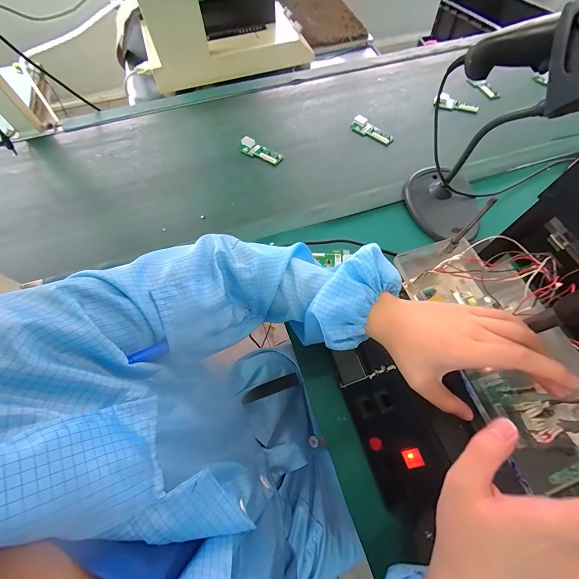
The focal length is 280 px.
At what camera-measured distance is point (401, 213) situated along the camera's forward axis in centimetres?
50.8

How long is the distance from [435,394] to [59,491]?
0.28 meters

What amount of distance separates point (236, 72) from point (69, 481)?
97.2cm

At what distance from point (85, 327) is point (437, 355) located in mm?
280

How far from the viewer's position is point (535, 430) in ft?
0.81

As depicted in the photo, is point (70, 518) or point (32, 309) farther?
point (32, 309)

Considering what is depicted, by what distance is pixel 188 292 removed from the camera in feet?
0.88

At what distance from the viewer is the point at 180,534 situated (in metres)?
0.18

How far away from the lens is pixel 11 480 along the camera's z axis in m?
0.14

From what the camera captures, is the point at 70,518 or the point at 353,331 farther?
the point at 353,331

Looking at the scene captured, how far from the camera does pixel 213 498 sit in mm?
191

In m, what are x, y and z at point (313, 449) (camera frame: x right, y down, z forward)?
(0.046, 0.305, 0.527)

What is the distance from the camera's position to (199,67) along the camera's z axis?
73.5cm

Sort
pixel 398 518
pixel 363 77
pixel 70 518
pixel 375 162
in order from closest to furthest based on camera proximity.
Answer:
1. pixel 70 518
2. pixel 398 518
3. pixel 375 162
4. pixel 363 77

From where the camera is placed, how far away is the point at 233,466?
0.884 feet

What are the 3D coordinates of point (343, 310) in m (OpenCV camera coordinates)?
(0.053, 0.021, 0.271)

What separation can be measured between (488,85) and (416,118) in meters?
0.22

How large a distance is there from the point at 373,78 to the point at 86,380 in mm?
877

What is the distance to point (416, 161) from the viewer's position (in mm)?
586

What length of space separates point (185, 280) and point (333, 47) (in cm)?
98.0

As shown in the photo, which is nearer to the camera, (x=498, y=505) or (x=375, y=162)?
(x=498, y=505)

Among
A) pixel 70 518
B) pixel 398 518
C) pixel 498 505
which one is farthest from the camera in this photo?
pixel 398 518

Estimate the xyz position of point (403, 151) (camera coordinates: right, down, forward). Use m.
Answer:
(0.248, -0.299, 0.599)
